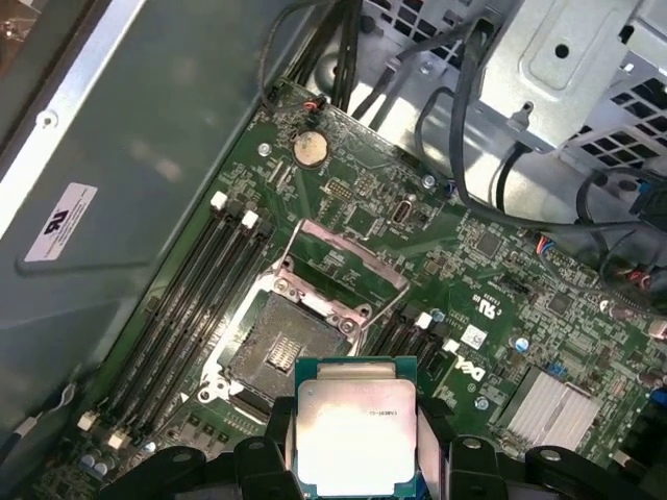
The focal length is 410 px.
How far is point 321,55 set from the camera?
265 millimetres

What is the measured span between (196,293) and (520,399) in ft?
0.68

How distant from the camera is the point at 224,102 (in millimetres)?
207

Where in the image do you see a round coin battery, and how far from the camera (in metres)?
(310, 149), 0.245 metres

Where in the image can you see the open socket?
[276,349]

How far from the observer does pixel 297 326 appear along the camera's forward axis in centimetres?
24.9

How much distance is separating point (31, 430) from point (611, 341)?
338 mm

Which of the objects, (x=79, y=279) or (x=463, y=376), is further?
(x=463, y=376)

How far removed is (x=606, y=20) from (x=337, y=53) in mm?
149

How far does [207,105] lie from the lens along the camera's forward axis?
0.19 metres

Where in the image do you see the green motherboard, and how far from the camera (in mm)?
(490,314), 256 mm

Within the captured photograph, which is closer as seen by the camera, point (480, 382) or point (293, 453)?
point (293, 453)

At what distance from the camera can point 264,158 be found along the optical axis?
0.25 m

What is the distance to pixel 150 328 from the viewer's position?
0.818 feet

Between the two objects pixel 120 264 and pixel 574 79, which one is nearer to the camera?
pixel 574 79

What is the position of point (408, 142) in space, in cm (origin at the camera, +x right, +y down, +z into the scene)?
(4.9, -7.4, 26.6)

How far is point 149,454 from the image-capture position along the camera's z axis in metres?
0.25

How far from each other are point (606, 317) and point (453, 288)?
10.0 centimetres

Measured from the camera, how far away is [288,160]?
9.88 inches

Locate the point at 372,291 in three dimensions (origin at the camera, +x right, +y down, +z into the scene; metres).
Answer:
(0.025, 0.021, 0.254)
